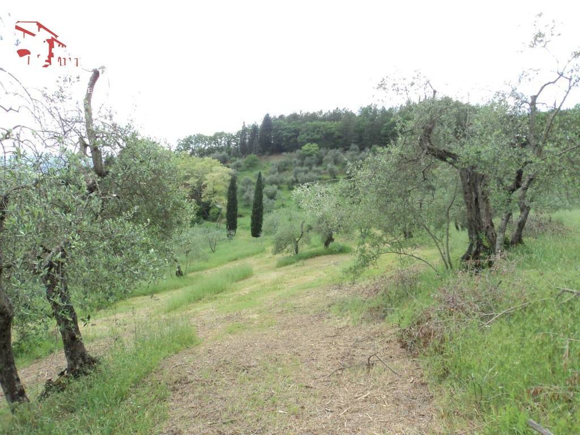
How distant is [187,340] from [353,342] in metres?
3.83

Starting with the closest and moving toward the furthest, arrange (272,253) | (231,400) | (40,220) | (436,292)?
(40,220) < (231,400) < (436,292) < (272,253)

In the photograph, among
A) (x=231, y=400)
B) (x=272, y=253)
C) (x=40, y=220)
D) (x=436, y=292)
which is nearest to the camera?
(x=40, y=220)

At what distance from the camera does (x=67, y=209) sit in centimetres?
494

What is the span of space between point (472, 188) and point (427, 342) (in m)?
5.47

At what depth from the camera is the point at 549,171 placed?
8250 mm

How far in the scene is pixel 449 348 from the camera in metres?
5.07

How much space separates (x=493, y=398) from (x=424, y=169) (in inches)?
276

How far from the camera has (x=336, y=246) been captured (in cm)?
2680

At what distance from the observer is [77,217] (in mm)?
4484

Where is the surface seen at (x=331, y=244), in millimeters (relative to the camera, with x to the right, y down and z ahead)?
(3291, 2127, 27500)

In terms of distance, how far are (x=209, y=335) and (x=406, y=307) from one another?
15.8 ft

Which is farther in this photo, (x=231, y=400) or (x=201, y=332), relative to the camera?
(x=201, y=332)

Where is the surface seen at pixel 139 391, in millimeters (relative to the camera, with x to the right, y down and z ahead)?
(-2417, 2789, 5570)

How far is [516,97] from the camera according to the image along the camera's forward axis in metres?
9.70

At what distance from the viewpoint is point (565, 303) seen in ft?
16.7

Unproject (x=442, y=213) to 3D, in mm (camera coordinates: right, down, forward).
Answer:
(4913, -137, 11195)

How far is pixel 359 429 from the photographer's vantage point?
13.6 feet

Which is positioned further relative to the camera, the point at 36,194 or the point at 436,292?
the point at 436,292

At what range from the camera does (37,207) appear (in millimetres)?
4219

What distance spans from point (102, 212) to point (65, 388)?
3095 millimetres

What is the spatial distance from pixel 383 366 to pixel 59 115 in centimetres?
694

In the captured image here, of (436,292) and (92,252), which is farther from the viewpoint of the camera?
(436,292)
